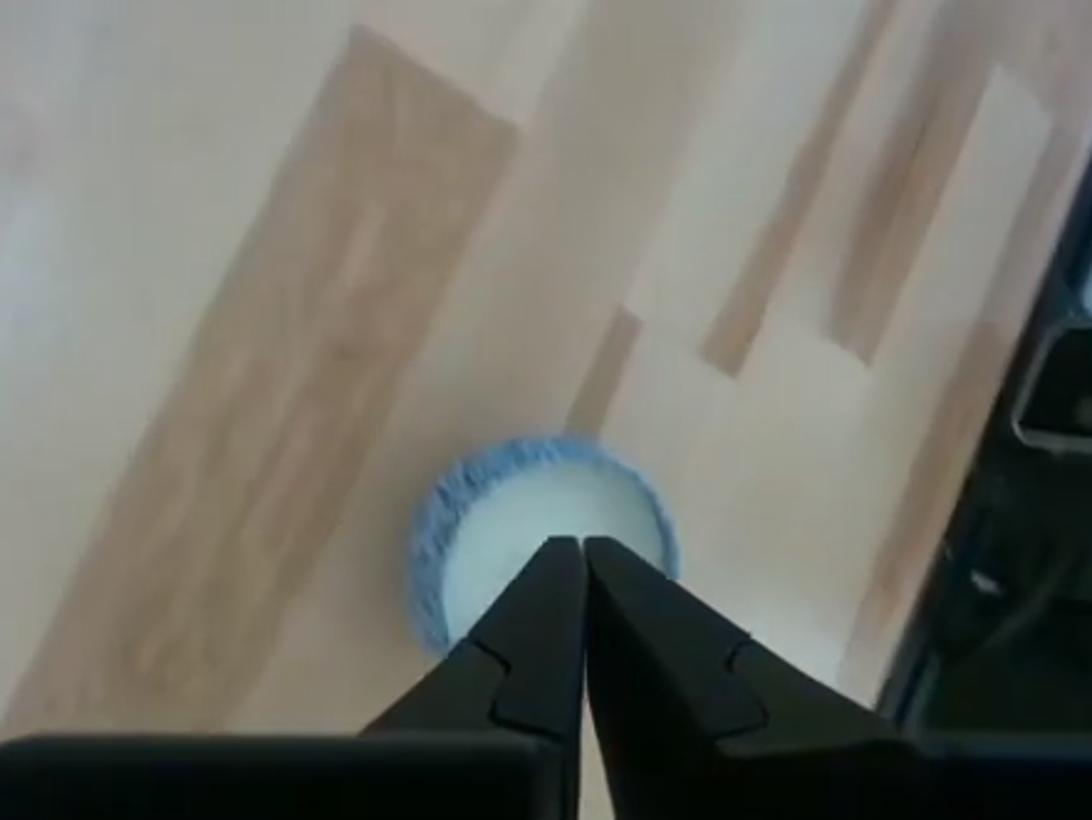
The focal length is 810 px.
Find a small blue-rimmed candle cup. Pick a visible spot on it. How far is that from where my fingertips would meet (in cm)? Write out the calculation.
Where the fingertips would meet: at (587, 579), depth ≈ 11.0 cm
Small blue-rimmed candle cup: at (538, 489), depth ≈ 18.6 cm
Ahead = object depth - fingertip depth = 18.6 - 11.0 = 7.6 cm
Right of the fingertips ≈ -0.4 cm
Down from the fingertips ≈ -0.7 cm
Straight-line distance = sqrt(ahead^2 + right^2 + down^2) = sqrt(7.6^2 + (-0.4)^2 + (-0.7)^2) = 7.6 cm
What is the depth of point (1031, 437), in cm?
26.5
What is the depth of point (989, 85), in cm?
27.4
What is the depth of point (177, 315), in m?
0.186
